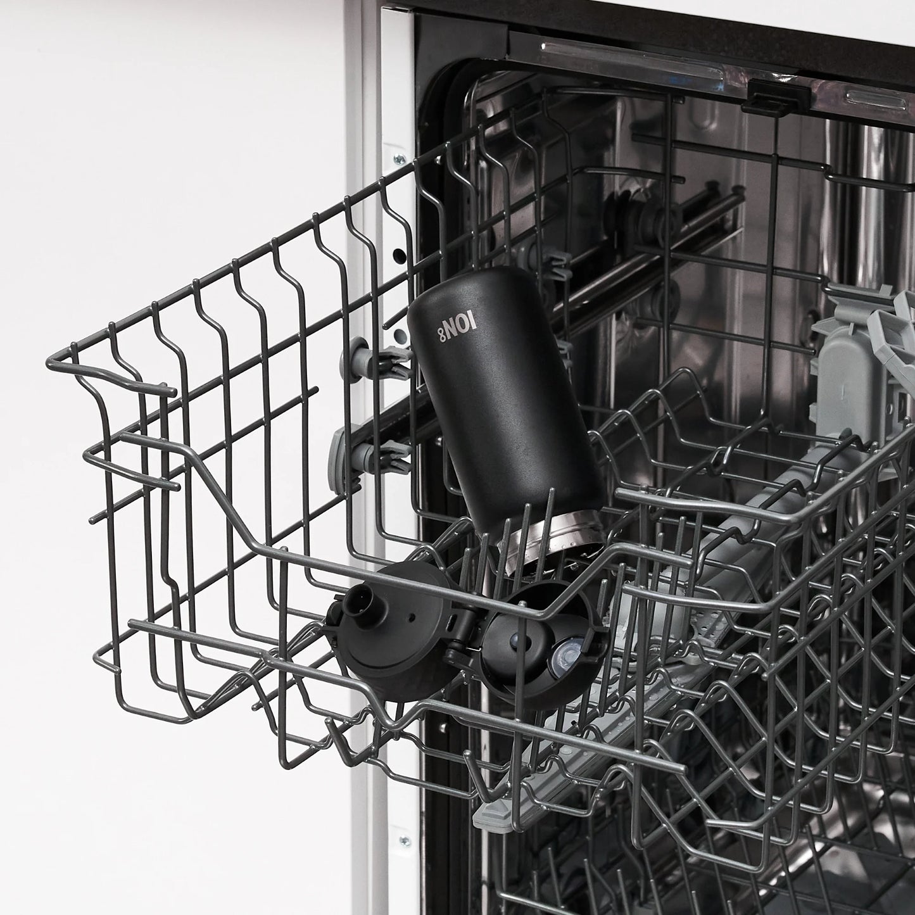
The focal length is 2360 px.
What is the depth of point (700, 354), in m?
1.75
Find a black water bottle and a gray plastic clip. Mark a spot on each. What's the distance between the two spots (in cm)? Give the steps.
Black water bottle: at (506, 410), depth ≈ 127.2 cm
Gray plastic clip: at (363, 460), depth ≈ 144.0 cm
Gap in the image plane ≈ 8.8 cm
Depth gap = 144.0 - 127.2 = 16.8 cm
Straight-line distance = √(gap in the image plane² + depth gap²) = √(8.8² + 16.8²) = 19.0 cm
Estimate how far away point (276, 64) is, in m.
1.47
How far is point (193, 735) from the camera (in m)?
1.63
